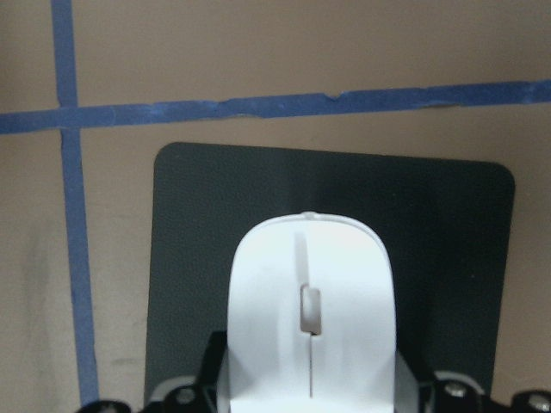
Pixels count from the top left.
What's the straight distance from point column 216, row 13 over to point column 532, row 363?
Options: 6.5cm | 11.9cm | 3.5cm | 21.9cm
21.9cm
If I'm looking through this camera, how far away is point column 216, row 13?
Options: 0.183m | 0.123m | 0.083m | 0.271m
0.183m
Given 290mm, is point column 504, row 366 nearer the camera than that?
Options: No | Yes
Yes
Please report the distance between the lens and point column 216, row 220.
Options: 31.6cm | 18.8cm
18.8cm
